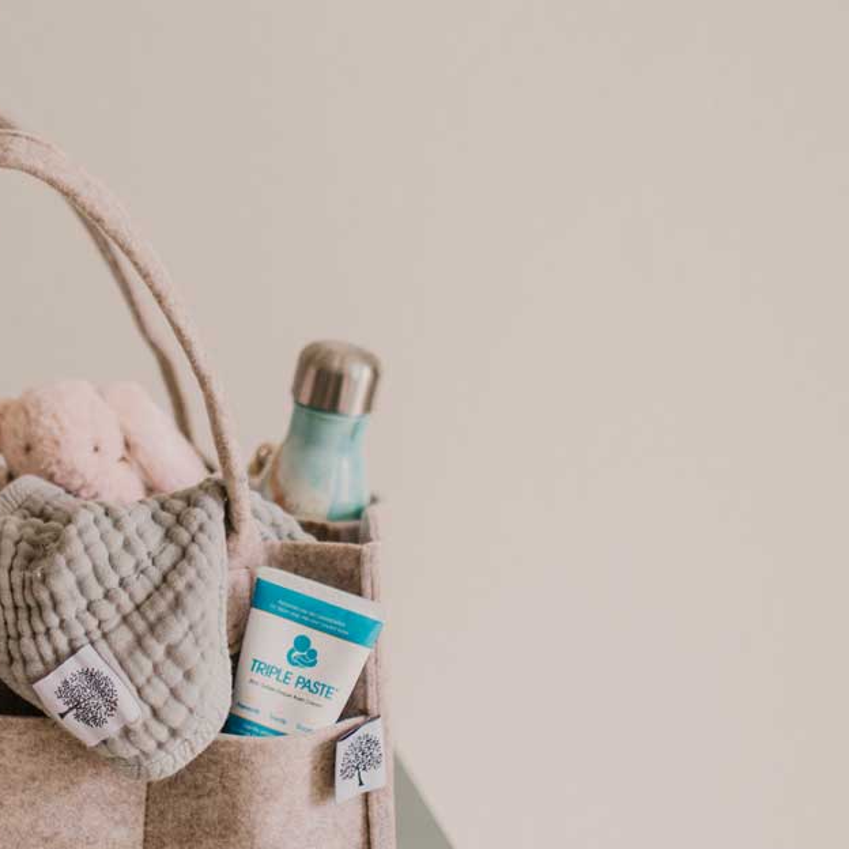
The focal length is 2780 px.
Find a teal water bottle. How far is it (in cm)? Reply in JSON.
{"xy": [324, 436], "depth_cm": 133.1}
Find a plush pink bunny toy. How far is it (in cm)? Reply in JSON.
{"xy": [38, 440], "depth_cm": 132.3}
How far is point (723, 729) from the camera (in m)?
1.75
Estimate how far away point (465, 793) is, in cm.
177.4
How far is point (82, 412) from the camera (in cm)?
132.9
